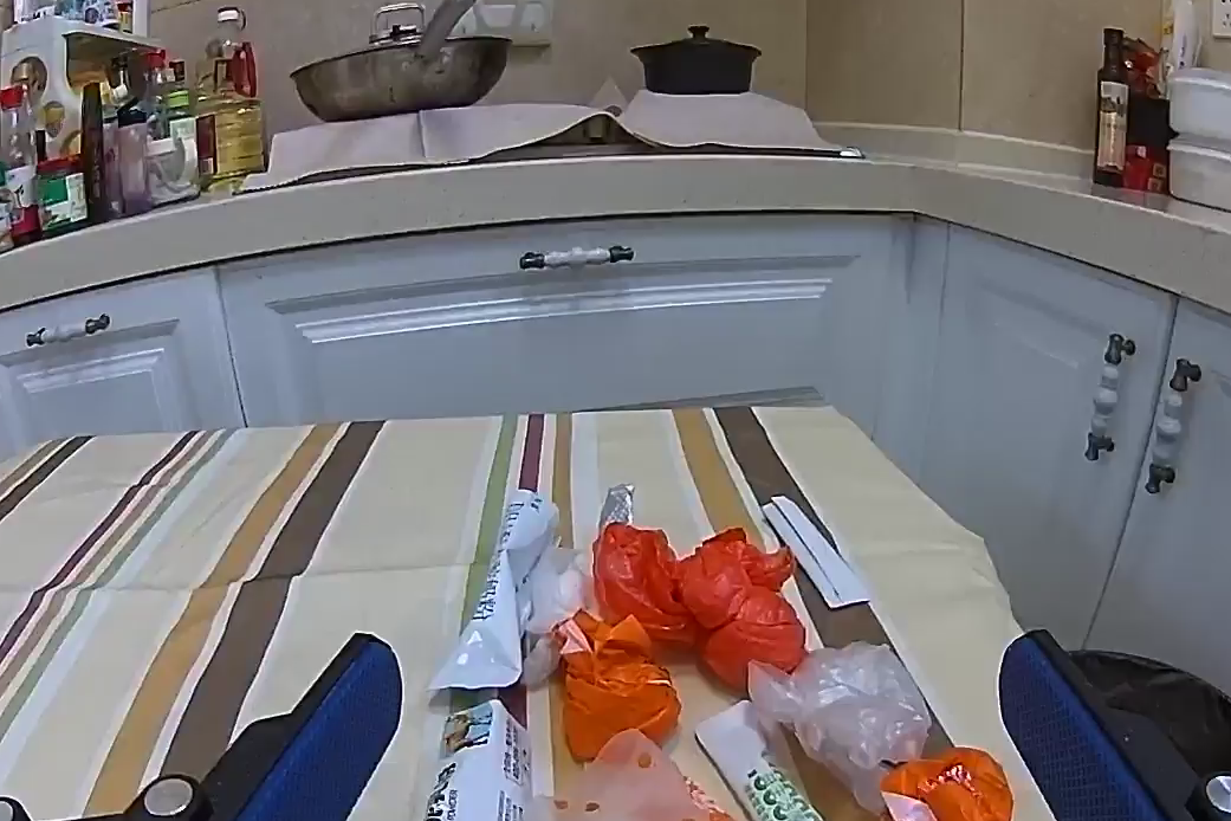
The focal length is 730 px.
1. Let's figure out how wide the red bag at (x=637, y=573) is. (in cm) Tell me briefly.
Measured across, the red bag at (x=637, y=573) comes to 3.3 cm.
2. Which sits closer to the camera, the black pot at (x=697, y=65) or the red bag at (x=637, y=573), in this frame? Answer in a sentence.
Checking the black pot at (x=697, y=65) against the red bag at (x=637, y=573), the one with less depth is the red bag.
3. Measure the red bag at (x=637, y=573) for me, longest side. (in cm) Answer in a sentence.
From one end to the other, the red bag at (x=637, y=573) is roughly 4.7 cm.
